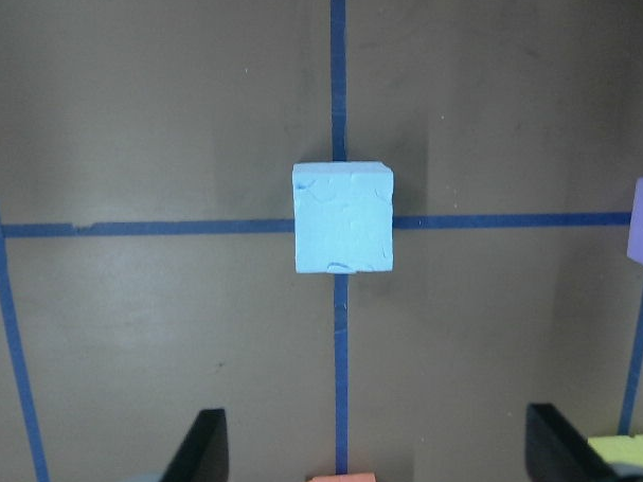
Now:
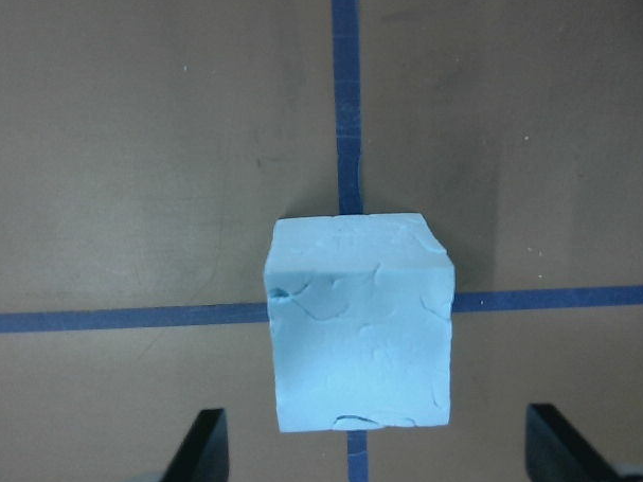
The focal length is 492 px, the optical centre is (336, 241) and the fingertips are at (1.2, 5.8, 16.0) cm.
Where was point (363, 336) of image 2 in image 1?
[344, 213]
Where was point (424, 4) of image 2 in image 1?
[382, 39]
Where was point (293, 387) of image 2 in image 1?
[306, 242]
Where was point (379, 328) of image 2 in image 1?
[353, 208]
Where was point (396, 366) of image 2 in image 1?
[362, 231]
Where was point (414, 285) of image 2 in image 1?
[372, 182]
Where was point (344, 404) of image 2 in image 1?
[333, 255]
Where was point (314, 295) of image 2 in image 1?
[318, 187]
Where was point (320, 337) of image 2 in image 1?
[321, 213]
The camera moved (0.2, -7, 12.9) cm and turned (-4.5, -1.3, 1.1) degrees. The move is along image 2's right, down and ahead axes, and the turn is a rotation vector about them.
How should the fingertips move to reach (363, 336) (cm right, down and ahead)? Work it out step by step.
Same point in image 1: (344, 213)
Lens distortion: small
Corrected for the turn = (344, 213) rotated by (4.5, 1.3, -1.1) degrees = (354, 174)
Parallax in y = 174 - 336 = -162 px
Pixels from centre = 174 - 241 = -67 px
Depth = (focal length * move down - pixels from centre * move ahead) / parallax = (492 * (-7) - (-67) * 12.9) / (-162) = (-3444 - (-864.3)) / (-162) = -2579.7 / (-162) = 15.9 cm
Right of the camera = (x - centre x) * depth / focal length = (363 - 336) * 15.9 / 492 = 0.9 cm
Down from the camera = (y - centre y) * depth / focal length = (336 - 241) * 15.9 / 492 = 3.1 cm
From the fingertips = (right, down, depth) - fingertips = (0.9, 3.1, 15.9) - (1.2, 5.8, 16.0) = (-0.3, -2.7, -0.1) cm
Between the fingers? no
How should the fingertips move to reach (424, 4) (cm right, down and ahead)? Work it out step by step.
Same point in image 1: (382, 39)
Lens distortion: small
Corrected for the turn = (382, 39) rotated by (4.5, 1.3, -1.1) degrees = (391, -9)
Parallax in x = 391 - 424 = -33 px
Pixels from centre = 391 - 336 = 55 px
Depth = (focal length * move right - pixels from centre * move ahead) / parallax = (492 * 0.2 - 55 * 12.9) / (-33) = (98.4 - 709.5) / (-33) = -611.1 / (-33) = 18.5 cm
Right of the camera = (x - centre x) * depth / focal length = (424 - 336) * 18.5 / 492 = 3.3 cm
Down from the camera = (y - centre y) * depth / focal length = (4 - 241) * 18.5 / 492 = -8.9 cm
From the fingertips = (right, down, depth) - fingertips = (3.3, -8.9, 18.5) - (1.2, 5.8, 16.0) = (2.1, -14.7, 2.5) cm
Between the fingers? no
